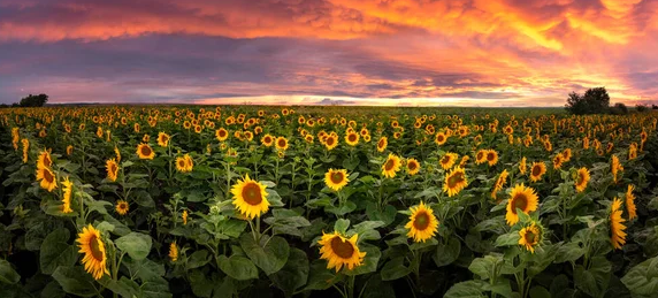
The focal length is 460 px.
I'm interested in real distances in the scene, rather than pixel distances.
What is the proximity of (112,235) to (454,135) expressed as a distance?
10003mm

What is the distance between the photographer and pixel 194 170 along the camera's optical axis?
24.2 ft

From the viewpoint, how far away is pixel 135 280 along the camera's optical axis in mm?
3760

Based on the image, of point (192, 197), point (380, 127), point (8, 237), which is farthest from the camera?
point (380, 127)

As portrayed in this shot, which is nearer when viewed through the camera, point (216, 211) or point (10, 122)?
point (216, 211)

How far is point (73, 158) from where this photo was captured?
29.6 feet

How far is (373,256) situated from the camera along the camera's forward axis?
3472mm

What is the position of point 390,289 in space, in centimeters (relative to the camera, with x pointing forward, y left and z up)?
(383, -51, -116)

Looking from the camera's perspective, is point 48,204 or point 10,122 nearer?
point 48,204

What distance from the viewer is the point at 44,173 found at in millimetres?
4300

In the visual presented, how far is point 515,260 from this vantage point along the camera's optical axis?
358 cm

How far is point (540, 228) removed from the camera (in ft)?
9.65

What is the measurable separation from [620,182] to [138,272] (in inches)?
264

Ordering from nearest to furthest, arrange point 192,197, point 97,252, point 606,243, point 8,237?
1. point 97,252
2. point 606,243
3. point 8,237
4. point 192,197

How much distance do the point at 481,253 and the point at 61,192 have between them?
4.03 metres

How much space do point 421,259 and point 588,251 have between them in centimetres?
164

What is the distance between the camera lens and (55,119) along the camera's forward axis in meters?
20.9

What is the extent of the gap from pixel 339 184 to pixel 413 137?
921cm

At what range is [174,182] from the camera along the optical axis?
27.4 feet

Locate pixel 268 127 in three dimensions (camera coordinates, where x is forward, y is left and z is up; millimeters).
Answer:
(14206, 1848, 669)

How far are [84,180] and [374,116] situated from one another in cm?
1908

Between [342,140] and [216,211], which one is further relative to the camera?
[342,140]

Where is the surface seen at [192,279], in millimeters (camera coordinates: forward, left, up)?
(3972, 1168, -1114)
